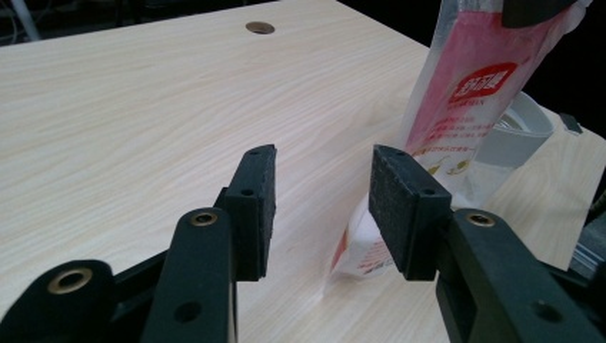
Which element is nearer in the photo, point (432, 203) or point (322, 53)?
point (432, 203)

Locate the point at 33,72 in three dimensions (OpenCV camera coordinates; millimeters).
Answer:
(-302, -112, 345)

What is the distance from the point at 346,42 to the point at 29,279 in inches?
20.36

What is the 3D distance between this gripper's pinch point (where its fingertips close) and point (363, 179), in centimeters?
21.4

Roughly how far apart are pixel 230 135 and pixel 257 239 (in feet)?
0.863

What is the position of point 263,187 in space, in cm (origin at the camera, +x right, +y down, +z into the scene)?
(-1.1, 0.5, 8.6)

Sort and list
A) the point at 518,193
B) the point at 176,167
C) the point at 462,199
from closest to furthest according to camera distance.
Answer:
the point at 176,167 → the point at 462,199 → the point at 518,193

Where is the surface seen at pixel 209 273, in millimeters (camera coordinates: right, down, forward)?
(-17, 19, 58)

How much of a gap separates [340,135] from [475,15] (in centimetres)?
26.1

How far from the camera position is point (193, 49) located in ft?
1.430

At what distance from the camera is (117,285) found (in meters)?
0.063

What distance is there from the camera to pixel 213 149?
312 millimetres

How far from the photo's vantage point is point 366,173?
1.070ft

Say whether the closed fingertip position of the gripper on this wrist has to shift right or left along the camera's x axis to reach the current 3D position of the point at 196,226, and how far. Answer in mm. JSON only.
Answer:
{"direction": "left", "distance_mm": 34}

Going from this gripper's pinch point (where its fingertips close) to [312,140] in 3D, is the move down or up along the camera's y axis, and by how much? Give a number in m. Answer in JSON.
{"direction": "up", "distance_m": 0.036}

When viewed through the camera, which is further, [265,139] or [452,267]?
[265,139]

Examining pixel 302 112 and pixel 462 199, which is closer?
pixel 462 199

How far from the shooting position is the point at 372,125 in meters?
0.385

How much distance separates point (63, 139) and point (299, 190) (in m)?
0.226

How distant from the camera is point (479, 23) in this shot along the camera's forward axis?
0.103m

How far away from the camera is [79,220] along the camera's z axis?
0.237m

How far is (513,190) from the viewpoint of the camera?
0.347 metres

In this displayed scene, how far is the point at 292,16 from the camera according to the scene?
57.8cm

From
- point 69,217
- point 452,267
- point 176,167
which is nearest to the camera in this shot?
point 452,267

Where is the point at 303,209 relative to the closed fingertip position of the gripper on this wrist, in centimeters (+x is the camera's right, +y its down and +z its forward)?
(-0.9, 3.2, 16.9)

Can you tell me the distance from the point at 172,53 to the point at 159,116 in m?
0.138

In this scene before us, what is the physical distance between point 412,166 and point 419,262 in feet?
0.093
